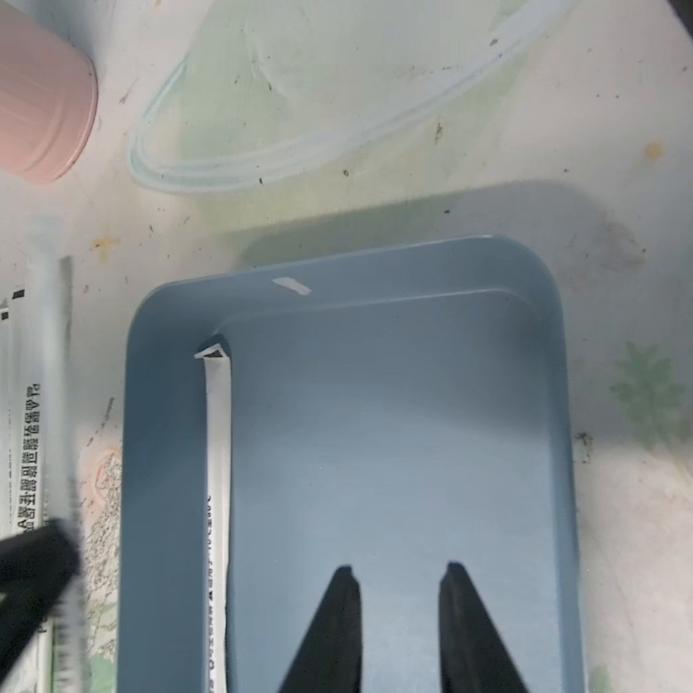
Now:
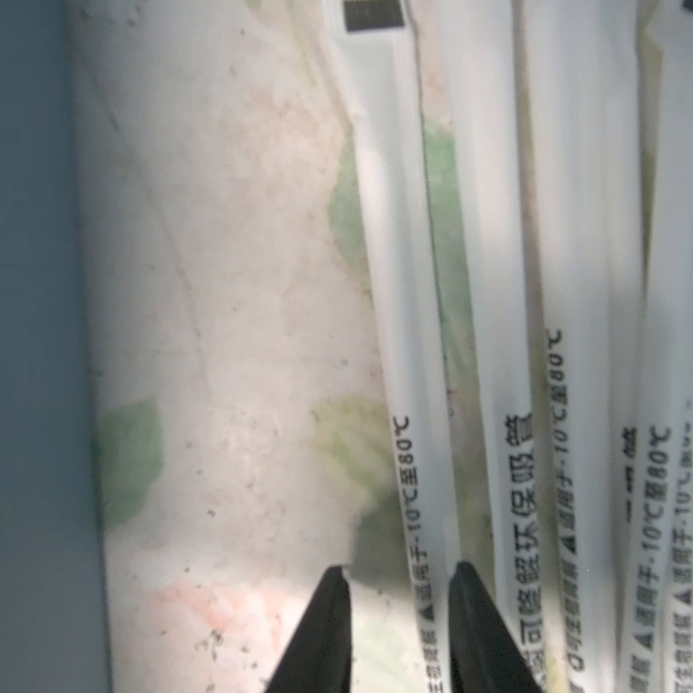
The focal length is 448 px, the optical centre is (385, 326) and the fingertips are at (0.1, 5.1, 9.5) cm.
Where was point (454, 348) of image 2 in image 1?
out of view
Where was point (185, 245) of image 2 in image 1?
[619, 572]
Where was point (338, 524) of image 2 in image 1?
out of view
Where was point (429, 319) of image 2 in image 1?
out of view
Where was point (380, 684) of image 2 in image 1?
out of view
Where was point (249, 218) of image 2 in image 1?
[658, 557]
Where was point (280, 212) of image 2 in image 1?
[678, 554]
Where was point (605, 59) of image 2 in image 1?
out of view
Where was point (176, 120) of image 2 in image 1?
[609, 505]
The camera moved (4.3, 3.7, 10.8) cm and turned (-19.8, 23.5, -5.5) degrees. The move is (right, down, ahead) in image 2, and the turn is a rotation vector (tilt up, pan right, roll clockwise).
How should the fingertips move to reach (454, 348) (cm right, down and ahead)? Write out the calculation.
Match in image 1: out of view, so can't triangulate
Depth by eye ≈ 9.2 cm
Right of the camera = (x − centre x) × depth ÷ focal length = (454 − 385) × 9.2 ÷ 448 = 1.4 cm
Down from the camera = (y − centre y) × depth ÷ focal length = (348 − 326) × 9.2 ÷ 448 = 0.5 cm
From the fingertips = (right, down, depth) − fingertips = (1.4, 0.5, 9.2) − (0.1, 5.1, 9.5) = (1.3, -4.6, -0.3) cm
Would closing now pinch that exact spot? no
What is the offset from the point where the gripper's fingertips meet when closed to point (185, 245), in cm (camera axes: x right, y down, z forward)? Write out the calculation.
Match in image 1: (619, 572)
Lens distortion: small
Corrected for the turn = (619, 572) rotated by (19.8, -23.5, 5.5) degrees = (390, 390)
Parallax in x = 390 − 185 = 205 px
Pixels from centre = 390 − 385 = 5 px
Depth = (focal length × move right − pixels from centre × move ahead) ÷ parallax = (448 × 4.3 − 5 × 10.8) ÷ 205 = (1926.4 − 54) ÷ 205 = 1872.4 ÷ 205 = 9.1 cm
Right of the camera ≈ -4.1 cm
Down from the camera ≈ -1.5 cm
From the fingertips = (right, down, depth) − fingertips = (-4.1, -1.5, 9.1) − (0.1, 5.1, 9.5) = (-4.2, -6.6, -0.4) cm
Would closing now pinch that exact spot? no
